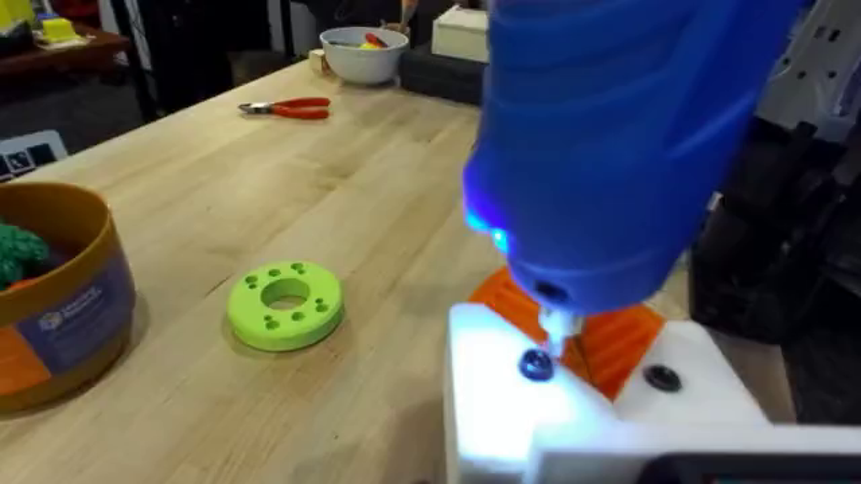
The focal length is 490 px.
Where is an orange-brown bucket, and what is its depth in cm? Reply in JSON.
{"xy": [54, 296], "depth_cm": 27.8}
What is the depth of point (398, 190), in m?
0.57
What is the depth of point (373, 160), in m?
0.63
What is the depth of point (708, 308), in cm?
41.6
